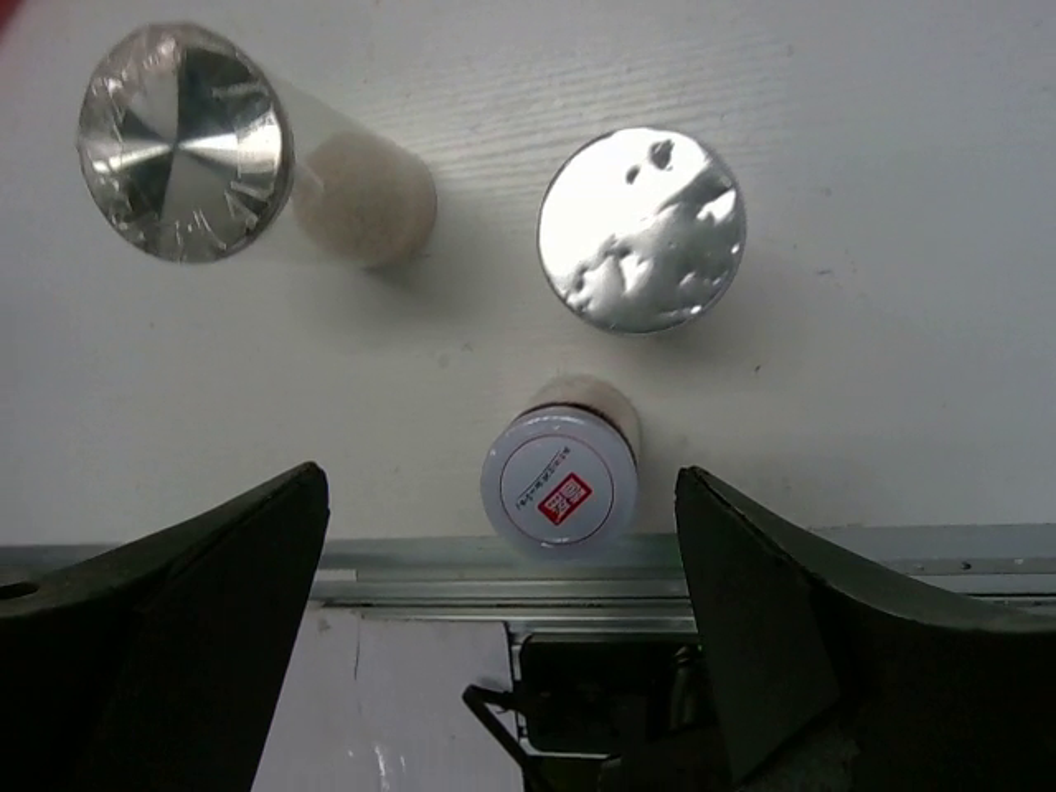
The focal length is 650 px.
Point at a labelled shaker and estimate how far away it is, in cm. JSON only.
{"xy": [639, 230], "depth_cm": 17.6}
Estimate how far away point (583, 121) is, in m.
0.314
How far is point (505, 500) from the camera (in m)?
0.254
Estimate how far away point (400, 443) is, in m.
0.361
